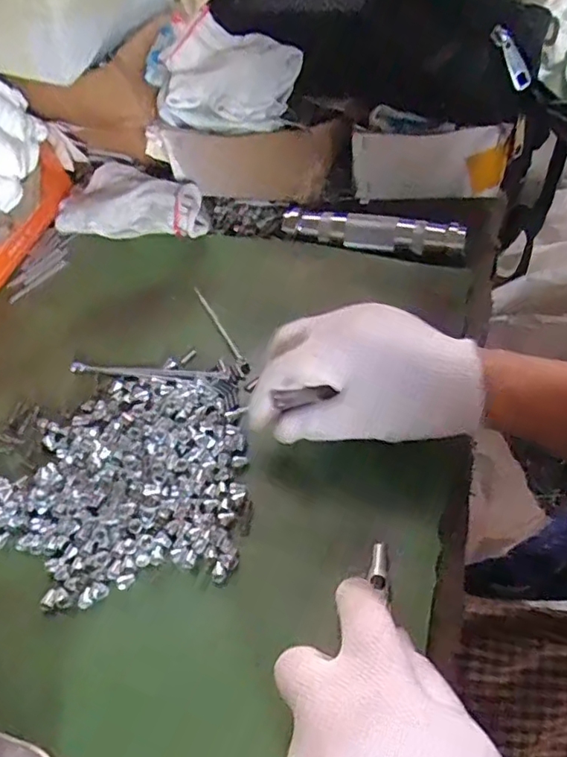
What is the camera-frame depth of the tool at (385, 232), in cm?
44.8
